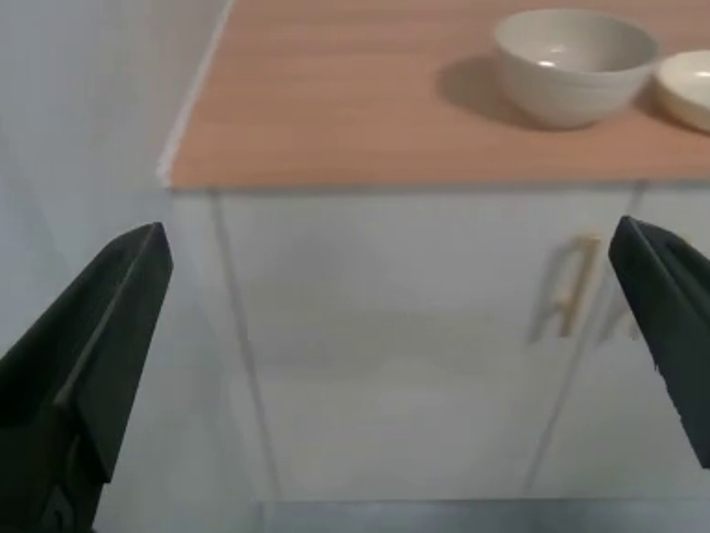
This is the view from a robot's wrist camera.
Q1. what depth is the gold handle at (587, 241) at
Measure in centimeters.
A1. About 56.0 cm from the camera.

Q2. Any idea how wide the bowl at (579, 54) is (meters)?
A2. Around 0.118 m, I'd say.

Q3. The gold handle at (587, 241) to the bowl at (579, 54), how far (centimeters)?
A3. I get 17.9 cm.

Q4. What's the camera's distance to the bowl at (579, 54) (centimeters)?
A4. Maybe 57.1 cm.

